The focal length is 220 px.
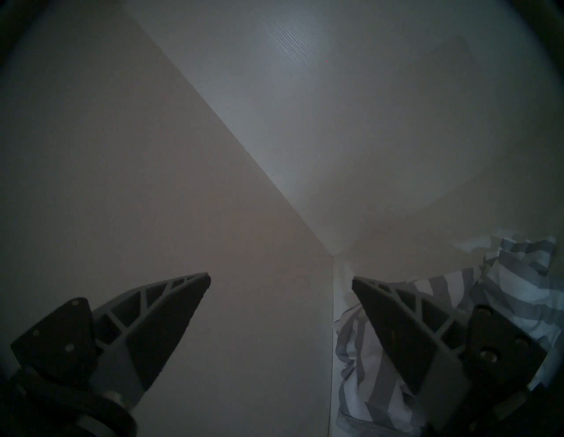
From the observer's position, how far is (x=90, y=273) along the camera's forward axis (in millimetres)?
157

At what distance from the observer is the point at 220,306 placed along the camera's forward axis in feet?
0.81

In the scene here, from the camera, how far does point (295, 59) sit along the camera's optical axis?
36.1cm

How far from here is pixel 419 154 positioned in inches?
15.61

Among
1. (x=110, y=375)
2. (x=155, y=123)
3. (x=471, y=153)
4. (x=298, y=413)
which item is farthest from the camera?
(x=471, y=153)

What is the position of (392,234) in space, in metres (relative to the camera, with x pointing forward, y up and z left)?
(0.459, -0.038, -0.246)

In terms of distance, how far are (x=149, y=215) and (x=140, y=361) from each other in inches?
7.87

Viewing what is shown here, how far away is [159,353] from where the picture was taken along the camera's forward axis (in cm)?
7.0

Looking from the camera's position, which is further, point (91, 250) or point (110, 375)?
point (91, 250)

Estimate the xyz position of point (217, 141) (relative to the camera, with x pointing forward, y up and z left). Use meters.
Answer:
(0.388, 0.141, 0.116)

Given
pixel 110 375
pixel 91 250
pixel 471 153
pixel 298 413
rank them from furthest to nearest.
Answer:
pixel 471 153 → pixel 298 413 → pixel 91 250 → pixel 110 375

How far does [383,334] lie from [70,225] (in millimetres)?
243

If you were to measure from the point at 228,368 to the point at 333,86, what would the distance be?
460mm

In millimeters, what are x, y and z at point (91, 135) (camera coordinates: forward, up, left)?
(204, 92, 213)

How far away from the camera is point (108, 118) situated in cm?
22.9

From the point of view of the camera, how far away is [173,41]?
367 millimetres

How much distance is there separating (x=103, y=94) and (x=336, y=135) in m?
0.39

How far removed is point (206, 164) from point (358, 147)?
288 mm

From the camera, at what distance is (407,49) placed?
1.044 ft

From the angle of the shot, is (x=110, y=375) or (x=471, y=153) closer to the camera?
(x=110, y=375)

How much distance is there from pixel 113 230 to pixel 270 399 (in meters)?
0.26

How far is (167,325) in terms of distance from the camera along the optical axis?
0.249 feet

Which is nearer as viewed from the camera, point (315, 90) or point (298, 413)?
point (298, 413)
